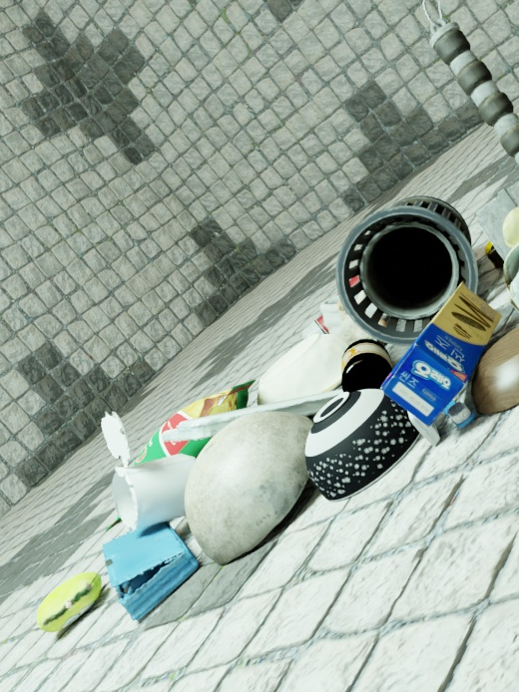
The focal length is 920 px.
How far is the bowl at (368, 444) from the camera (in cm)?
86.8
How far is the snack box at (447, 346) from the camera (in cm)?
84.6
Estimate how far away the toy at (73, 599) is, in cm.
114.0
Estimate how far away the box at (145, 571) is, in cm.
105.1
